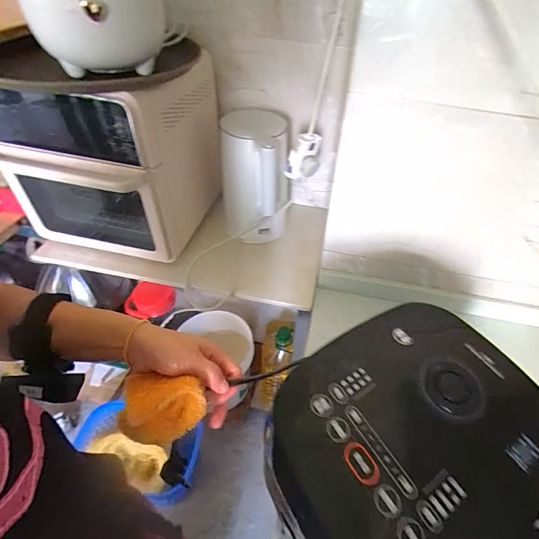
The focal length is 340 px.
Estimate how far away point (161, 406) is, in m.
0.326
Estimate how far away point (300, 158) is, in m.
0.676
